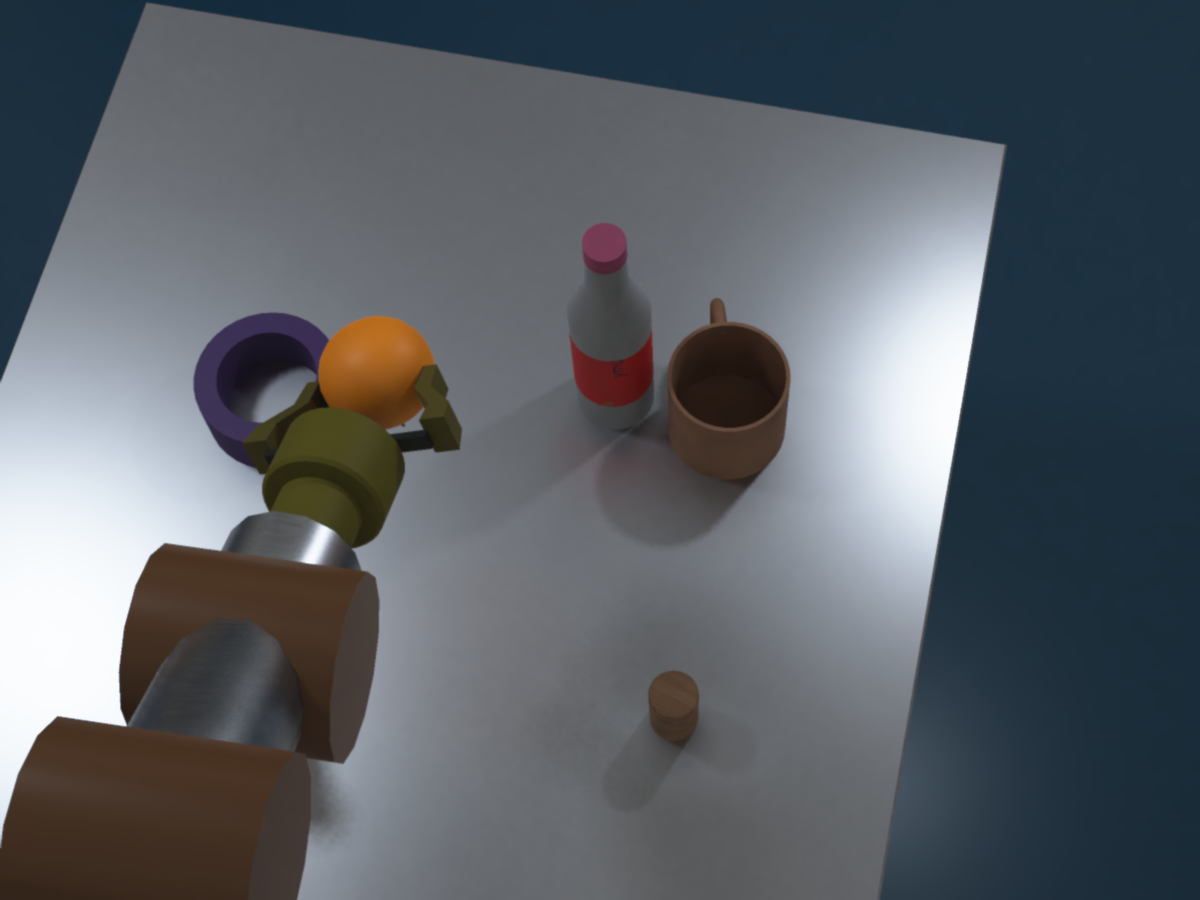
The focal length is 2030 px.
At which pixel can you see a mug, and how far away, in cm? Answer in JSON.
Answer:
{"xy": [727, 395], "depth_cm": 155.7}

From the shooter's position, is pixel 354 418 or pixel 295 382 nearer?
pixel 354 418

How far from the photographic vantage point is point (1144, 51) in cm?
260.4

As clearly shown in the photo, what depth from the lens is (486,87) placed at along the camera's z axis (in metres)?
1.688

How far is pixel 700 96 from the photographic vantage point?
1676 millimetres

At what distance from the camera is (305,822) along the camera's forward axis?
0.977 metres

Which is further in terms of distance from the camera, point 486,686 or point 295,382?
point 295,382

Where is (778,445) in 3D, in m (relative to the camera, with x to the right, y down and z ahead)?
(0.134, -0.003, 1.527)

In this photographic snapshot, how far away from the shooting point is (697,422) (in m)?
1.458

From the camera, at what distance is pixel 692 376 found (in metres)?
1.546

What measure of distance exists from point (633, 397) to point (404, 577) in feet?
0.711

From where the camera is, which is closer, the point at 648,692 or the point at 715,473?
the point at 648,692

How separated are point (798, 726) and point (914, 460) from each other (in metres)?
0.228

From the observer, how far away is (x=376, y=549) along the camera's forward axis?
1.519 meters

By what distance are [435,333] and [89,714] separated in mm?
391

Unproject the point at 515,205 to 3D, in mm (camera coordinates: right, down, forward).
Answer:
(-68, -198, 1639)

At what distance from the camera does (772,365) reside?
1.511 m

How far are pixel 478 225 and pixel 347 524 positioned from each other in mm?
522
